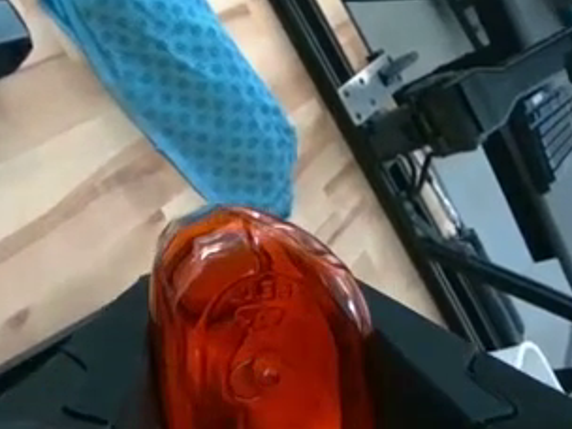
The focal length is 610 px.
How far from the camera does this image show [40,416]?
5.7cm

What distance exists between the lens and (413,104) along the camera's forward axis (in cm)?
71.2

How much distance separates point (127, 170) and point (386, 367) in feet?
1.365

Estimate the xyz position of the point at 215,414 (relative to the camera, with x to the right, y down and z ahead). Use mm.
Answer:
(-10, 27, 81)

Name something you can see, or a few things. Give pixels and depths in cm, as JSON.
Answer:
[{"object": "small red bottle", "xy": [260, 324], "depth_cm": 8.2}]

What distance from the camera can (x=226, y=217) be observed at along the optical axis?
0.089 metres

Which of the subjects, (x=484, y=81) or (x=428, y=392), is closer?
(x=428, y=392)

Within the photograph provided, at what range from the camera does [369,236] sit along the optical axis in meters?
0.730

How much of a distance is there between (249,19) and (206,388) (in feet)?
2.092

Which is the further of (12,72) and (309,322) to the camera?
(12,72)

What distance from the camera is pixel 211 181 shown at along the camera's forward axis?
0.524m

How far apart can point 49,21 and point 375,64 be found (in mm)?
492

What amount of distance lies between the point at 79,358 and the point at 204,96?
434 mm

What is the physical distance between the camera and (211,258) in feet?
0.271

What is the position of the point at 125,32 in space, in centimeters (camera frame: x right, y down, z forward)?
(-12.5, -14.1, 45.5)

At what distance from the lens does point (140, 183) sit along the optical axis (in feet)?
1.565

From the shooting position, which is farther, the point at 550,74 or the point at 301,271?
the point at 550,74

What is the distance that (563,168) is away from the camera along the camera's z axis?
114.8 centimetres
